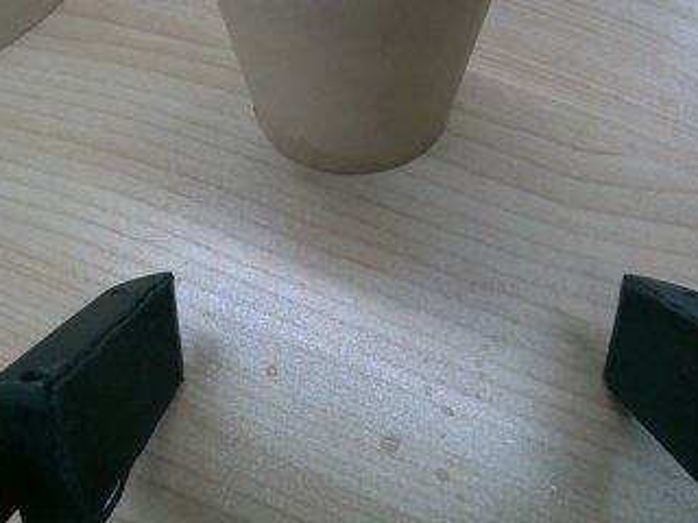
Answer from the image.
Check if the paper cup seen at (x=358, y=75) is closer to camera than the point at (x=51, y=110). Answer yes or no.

Yes.

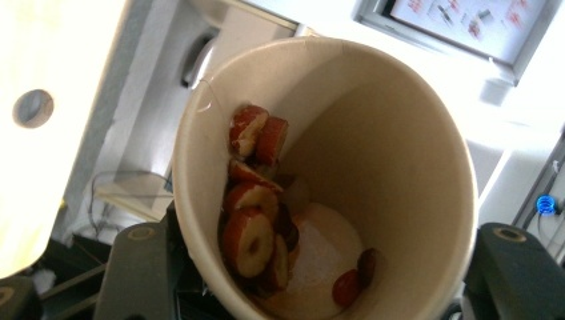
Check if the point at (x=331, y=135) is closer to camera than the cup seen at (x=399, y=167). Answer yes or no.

No.

